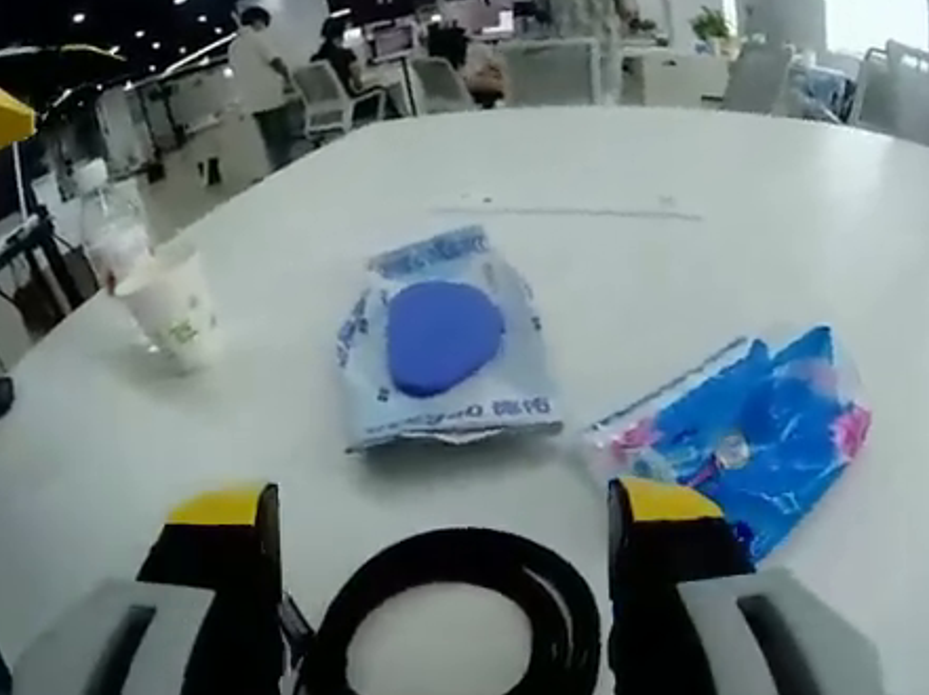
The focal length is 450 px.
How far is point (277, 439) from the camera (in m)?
0.240
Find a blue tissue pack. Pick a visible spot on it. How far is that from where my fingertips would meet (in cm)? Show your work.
Where the fingertips would meet: at (480, 478), depth: about 12.8 cm
Blue tissue pack: at (441, 348), depth: about 26.6 cm
Ahead = object depth - fingertip depth = 26.6 - 12.8 = 13.8 cm
Right of the fingertips: about -1.2 cm
Down from the fingertips: about -2.5 cm
Total distance = sqrt(ahead^2 + right^2 + down^2) = sqrt(13.8^2 + (-1.2)^2 + (-2.5)^2) = 14.1 cm
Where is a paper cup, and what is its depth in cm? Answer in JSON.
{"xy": [165, 293], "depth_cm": 27.2}
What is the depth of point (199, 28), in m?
4.236
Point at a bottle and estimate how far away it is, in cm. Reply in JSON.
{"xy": [119, 243], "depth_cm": 29.4}
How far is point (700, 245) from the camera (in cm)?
33.2
